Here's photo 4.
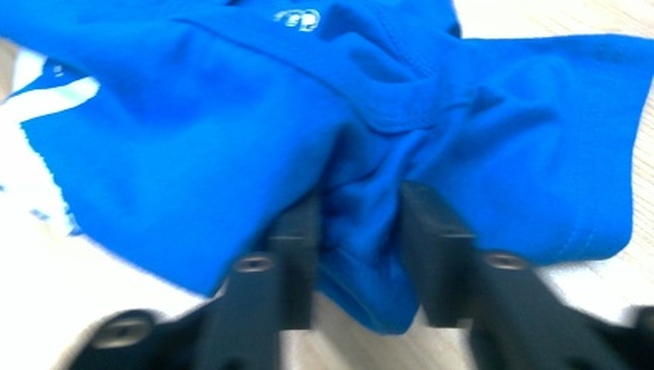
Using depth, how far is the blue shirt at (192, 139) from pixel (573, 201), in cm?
about 11.2 cm

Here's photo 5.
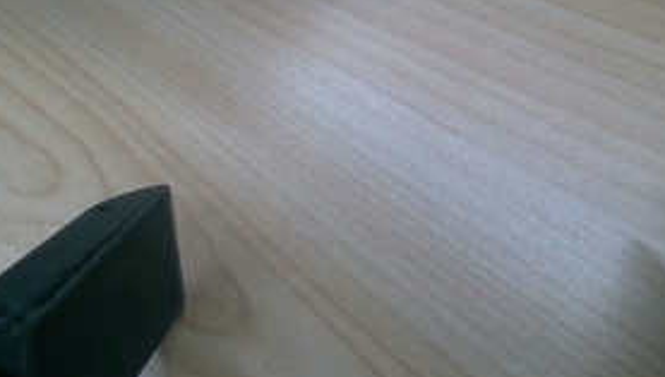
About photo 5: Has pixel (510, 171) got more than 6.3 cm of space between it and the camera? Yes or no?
yes

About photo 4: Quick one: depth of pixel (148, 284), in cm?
about 12.4 cm

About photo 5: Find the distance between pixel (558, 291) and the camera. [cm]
about 9.7 cm

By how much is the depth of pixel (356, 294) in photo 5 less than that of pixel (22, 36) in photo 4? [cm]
3.2 cm

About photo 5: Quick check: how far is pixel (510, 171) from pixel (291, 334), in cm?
about 5.5 cm

